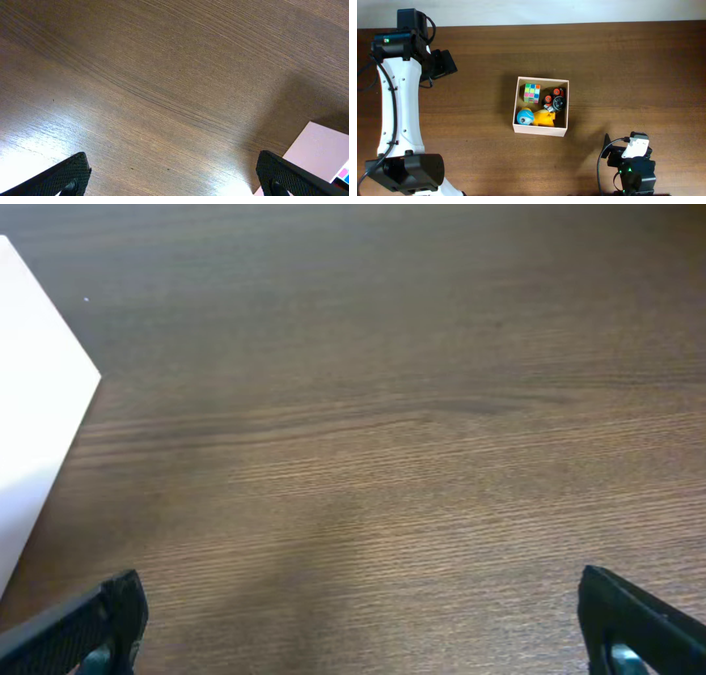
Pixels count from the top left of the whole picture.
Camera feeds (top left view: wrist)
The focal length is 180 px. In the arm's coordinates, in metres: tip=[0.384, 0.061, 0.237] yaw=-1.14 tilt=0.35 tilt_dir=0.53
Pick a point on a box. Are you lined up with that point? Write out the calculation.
Box: pixel (321, 152)
Where the gripper would land: (179, 102)
Offset right in the picture: about 0.227 m
Offset up in the picture: about -0.068 m
Picture right, in the arm's axes = (cos(yaw), sin(yaw)) = (cos(-1.14), sin(-1.14)) = (0.418, -0.909)
Picture up, in the arm's axes = (-sin(yaw), cos(yaw)) = (0.909, 0.418)
Move = offset right * picture right + offset up * picture up = 0.227 * (0.418, -0.909) + (-0.068) * (0.909, 0.418) = (0.033, -0.235) m
Goal = tip + move = (0.384, 0.061) + (0.033, -0.235) = (0.417, -0.174) m
Distance to move = sqrt(0.033^2 + (-0.235)^2) = 0.237 m
Lined up (within 0.02 m)? 0.237 >= 0.02, so no
